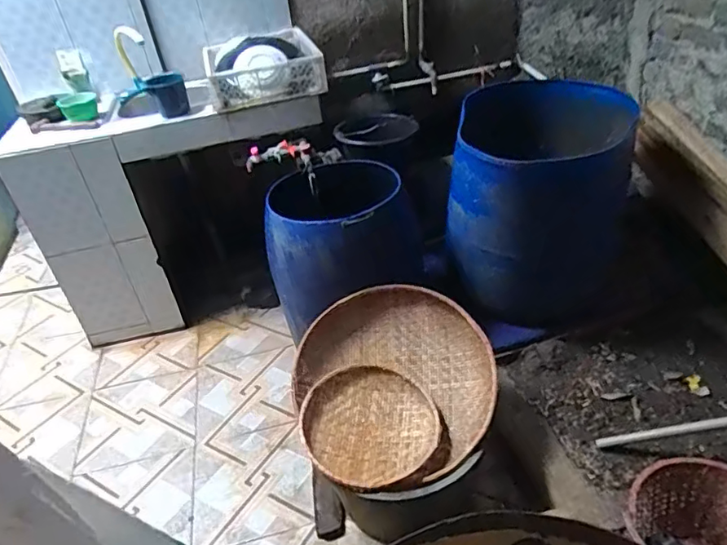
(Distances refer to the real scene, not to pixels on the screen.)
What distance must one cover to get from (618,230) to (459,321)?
24.12 inches

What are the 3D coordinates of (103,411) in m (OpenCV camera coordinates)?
(-0.958, 0.511, 2.008)

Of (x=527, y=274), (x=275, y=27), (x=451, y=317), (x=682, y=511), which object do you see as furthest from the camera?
(x=275, y=27)

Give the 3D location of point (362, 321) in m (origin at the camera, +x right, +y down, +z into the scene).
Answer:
(-0.004, 0.142, 1.601)

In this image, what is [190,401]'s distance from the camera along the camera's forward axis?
2.022 meters

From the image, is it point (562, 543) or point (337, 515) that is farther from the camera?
point (337, 515)

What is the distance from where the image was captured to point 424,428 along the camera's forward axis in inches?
57.41

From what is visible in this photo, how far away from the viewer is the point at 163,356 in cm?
225.8

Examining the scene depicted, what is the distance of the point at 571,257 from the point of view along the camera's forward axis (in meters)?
1.674

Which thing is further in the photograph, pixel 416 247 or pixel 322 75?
pixel 416 247

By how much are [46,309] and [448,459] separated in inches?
82.03

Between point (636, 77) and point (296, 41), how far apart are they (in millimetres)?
1324

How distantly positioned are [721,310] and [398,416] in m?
1.067

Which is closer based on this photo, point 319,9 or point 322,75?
point 322,75

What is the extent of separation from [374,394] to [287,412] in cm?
51.6

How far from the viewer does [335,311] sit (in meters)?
1.593

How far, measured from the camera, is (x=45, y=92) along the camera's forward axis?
6.884 feet

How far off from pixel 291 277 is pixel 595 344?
101.0cm

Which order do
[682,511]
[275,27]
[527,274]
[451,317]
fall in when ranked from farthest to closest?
[275,27]
[527,274]
[451,317]
[682,511]

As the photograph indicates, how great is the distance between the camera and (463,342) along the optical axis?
1532mm

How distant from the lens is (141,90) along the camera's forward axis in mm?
1971

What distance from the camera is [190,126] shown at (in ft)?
6.191

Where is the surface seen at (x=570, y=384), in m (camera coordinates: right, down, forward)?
(0.632, 0.342, 1.663)
